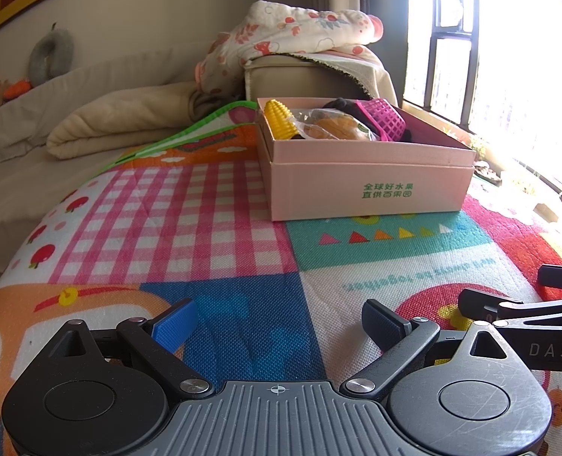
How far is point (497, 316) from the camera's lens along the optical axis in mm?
105

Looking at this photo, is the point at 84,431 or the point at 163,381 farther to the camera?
the point at 163,381

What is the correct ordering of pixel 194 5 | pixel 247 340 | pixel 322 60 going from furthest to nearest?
pixel 194 5
pixel 322 60
pixel 247 340

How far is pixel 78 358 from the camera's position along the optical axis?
0.196 ft

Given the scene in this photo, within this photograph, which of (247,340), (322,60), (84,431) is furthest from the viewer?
(322,60)

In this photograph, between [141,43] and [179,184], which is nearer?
[179,184]

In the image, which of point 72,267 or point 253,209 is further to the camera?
point 253,209

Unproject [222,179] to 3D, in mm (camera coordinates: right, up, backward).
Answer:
(-63, 53, -300)

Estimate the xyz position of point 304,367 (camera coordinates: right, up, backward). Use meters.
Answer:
(0.012, -0.070, -0.129)

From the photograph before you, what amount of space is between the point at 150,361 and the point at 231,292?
0.342ft

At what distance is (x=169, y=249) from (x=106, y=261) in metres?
0.053

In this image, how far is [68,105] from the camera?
2.720ft

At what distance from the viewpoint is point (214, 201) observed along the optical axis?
0.261 metres

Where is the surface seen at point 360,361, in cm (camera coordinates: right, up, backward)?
(4.2, -6.9, -13.1)

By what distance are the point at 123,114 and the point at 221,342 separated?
640 millimetres

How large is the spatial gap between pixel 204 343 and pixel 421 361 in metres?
0.110

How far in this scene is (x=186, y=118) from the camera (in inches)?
22.54

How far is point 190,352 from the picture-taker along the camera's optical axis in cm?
13.4

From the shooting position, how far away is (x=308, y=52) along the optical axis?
1.499 feet

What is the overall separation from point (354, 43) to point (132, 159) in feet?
1.521

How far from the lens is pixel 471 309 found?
13.9 centimetres

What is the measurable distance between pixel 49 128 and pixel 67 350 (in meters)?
1.302

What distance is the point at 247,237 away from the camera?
0.708 feet
